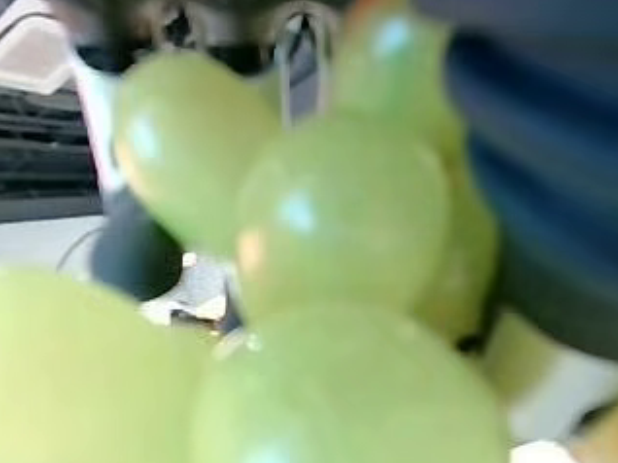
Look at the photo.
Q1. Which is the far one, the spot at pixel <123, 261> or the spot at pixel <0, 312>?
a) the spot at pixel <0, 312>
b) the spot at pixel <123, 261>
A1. b

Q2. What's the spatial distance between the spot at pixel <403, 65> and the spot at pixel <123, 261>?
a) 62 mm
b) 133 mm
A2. a

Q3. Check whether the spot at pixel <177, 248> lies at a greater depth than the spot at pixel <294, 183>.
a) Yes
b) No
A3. a

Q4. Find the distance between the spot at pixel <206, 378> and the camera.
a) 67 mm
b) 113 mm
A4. a

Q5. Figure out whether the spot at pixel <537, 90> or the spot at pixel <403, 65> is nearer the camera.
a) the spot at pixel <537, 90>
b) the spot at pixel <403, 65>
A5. a

